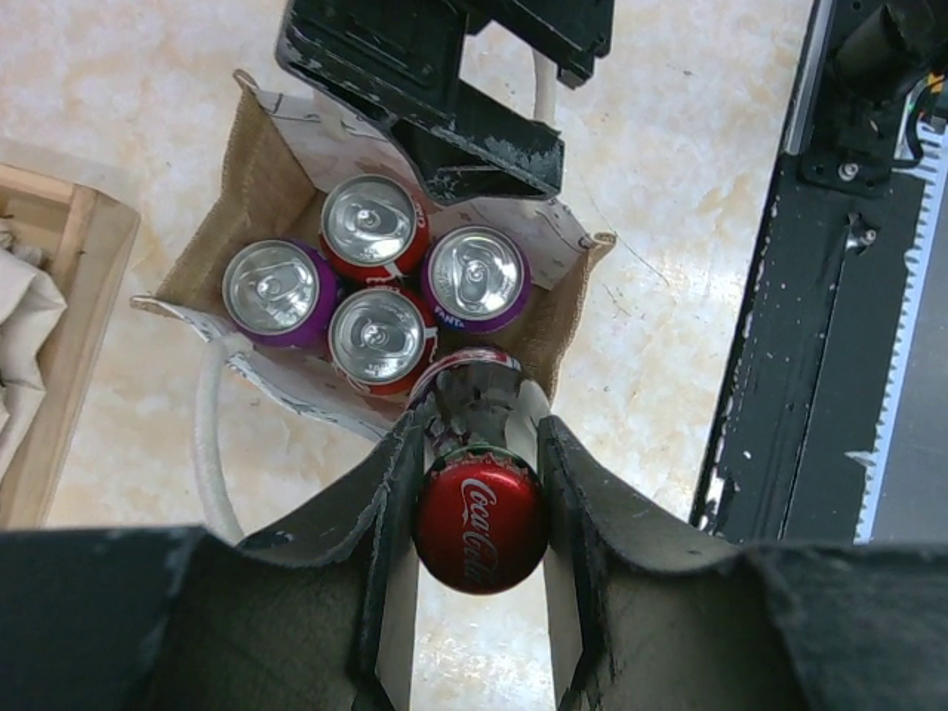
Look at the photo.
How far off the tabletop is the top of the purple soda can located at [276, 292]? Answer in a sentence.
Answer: Its top is 11.6cm up.
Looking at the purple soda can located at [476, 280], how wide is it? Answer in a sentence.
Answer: My estimate is 6.0cm.
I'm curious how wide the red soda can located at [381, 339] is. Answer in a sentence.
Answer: I'd put it at 5.9cm.
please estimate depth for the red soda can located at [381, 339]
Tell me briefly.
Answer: 32.3cm from the camera.
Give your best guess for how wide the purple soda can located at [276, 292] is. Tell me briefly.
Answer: 6.3cm or so.
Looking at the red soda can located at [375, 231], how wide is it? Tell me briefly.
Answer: Looks like 6.0cm.
